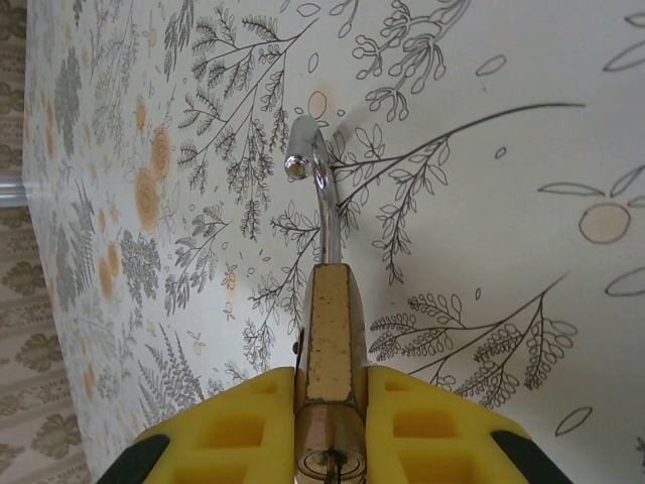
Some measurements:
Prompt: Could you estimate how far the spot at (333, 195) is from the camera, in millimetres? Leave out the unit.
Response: 124

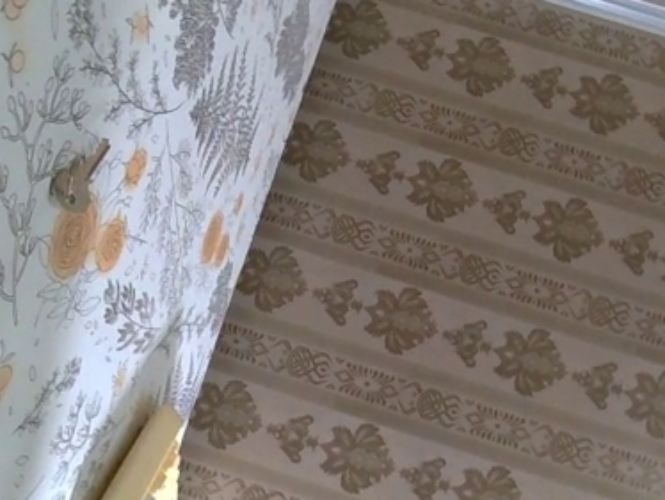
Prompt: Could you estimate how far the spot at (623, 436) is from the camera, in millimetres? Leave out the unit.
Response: 660

